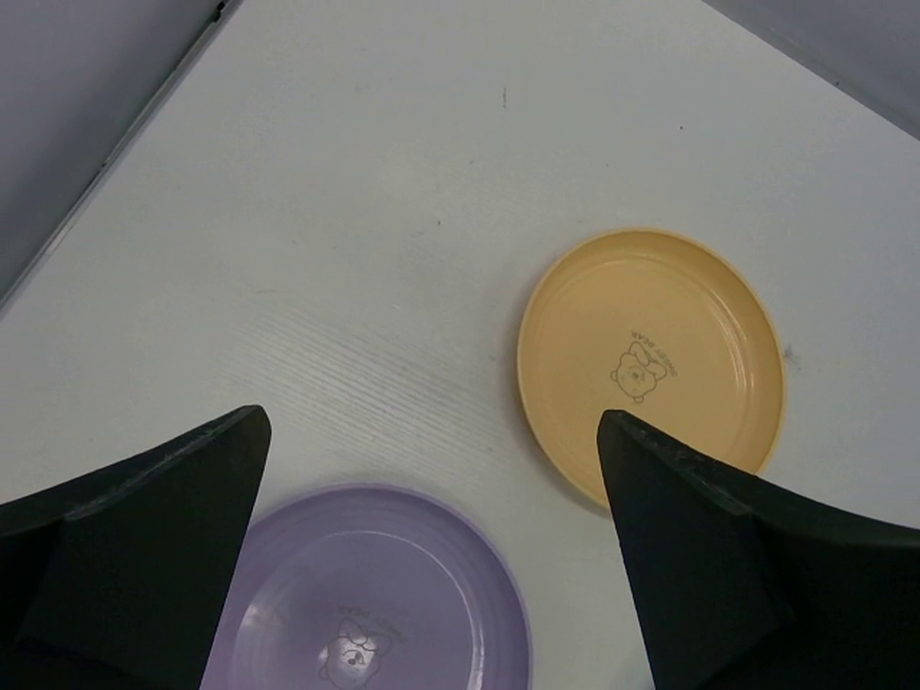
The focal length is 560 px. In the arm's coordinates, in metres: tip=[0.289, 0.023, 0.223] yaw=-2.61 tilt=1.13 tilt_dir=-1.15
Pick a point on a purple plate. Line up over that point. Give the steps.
Purple plate: pixel (365, 585)
Where the gripper would land: (367, 457)
Error right in the picture ≈ 0.002 m
Error up in the picture ≈ -0.074 m
Picture right, in the arm's axes = (cos(yaw), sin(yaw)) = (cos(-2.61), sin(-2.61)) = (-0.862, -0.507)
Picture up, in the arm's axes = (-sin(yaw), cos(yaw)) = (0.507, -0.862)
Move = error right × picture right + error up × picture up = 0.002 × (-0.862, -0.507) + (-0.074) × (0.507, -0.862) = (-0.039, 0.063) m
Target = tip + move = (0.289, 0.023) + (-0.039, 0.063) = (0.250, 0.086) m
Length of the move = √((-0.039)² + 0.063²) = 0.074 m
Already lined up (within 0.02 m)? 0.074 ≥ 0.02, so no
